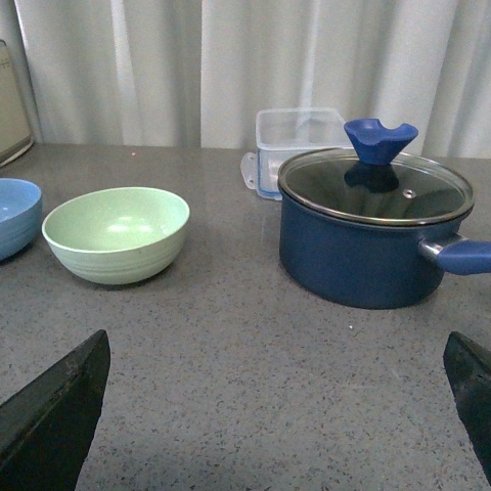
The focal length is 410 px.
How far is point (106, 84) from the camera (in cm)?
71.4
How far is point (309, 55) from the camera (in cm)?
65.7
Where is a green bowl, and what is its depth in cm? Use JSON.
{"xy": [118, 235], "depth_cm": 42.9}
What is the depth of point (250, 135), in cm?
73.3
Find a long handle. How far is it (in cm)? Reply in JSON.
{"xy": [458, 256], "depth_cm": 27.8}
